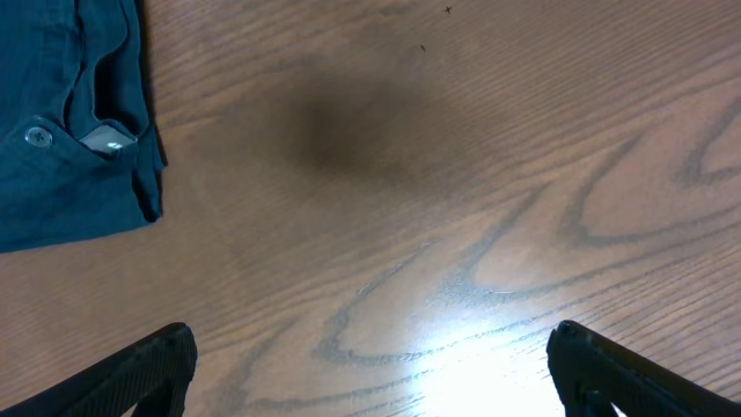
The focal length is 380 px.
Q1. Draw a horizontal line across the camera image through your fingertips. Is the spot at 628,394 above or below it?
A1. Below.

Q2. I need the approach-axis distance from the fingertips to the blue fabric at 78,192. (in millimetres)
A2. About 203 millimetres.

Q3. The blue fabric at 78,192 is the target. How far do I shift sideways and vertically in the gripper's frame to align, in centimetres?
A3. 23.7 centimetres to the left, then 4.8 centimetres down.

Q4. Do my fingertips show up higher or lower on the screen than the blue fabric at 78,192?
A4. Lower.

